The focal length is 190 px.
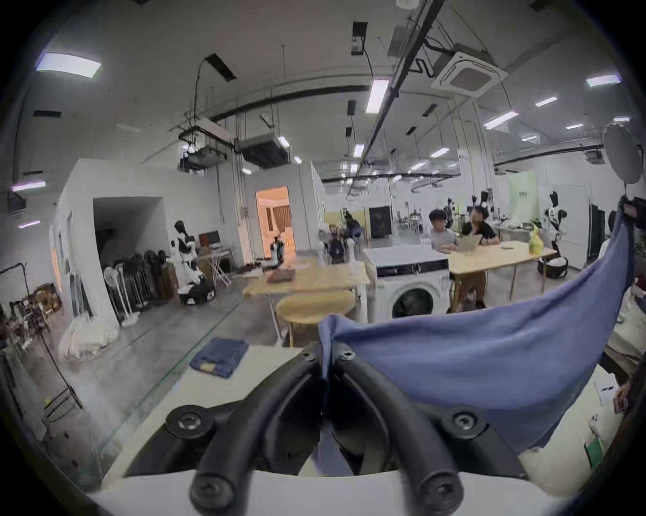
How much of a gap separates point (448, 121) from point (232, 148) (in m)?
7.168

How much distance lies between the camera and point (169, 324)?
2277 millimetres

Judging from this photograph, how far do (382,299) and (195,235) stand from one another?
501.8 centimetres

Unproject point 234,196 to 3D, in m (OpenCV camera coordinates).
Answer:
(-2.707, -1.893, 5.229)

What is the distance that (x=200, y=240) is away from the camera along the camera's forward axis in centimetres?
432.6

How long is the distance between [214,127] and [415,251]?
4111mm

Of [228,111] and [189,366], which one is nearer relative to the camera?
[189,366]

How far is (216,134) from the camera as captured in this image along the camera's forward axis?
3153 millimetres

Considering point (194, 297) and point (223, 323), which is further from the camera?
point (194, 297)

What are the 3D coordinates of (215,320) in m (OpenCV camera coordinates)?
(-1.548, 0.902, 2.397)

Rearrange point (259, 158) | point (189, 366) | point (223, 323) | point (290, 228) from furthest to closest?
point (290, 228) > point (259, 158) > point (223, 323) > point (189, 366)

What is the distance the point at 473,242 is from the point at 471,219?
2.140 feet

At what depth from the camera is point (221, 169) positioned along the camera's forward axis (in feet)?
16.455

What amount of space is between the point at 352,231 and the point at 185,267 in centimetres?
454.7

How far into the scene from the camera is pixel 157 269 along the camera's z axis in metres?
3.108

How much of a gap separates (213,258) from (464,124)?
852.0 cm

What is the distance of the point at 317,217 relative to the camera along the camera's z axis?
6096 mm

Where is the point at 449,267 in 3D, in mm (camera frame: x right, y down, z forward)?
(934, 64, 1229)

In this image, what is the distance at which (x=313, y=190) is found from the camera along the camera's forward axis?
5.868 meters

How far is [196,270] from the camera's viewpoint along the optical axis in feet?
10.045

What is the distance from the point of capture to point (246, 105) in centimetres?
274.9

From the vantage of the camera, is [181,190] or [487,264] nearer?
[487,264]

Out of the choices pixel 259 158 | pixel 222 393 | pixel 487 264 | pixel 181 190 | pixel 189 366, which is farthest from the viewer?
pixel 259 158
